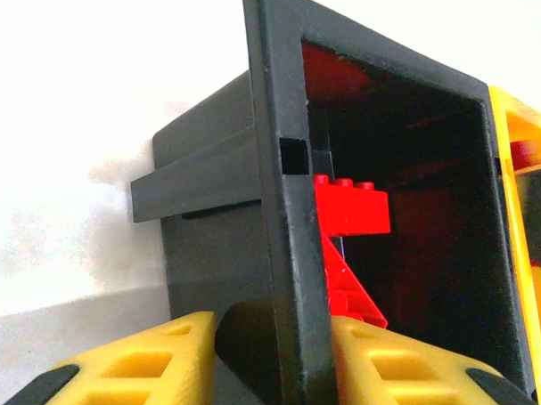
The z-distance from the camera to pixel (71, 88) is 5 in.
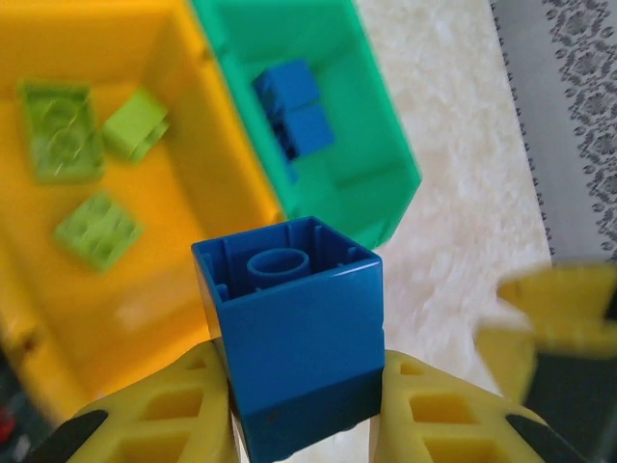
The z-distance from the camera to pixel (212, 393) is 3 in.
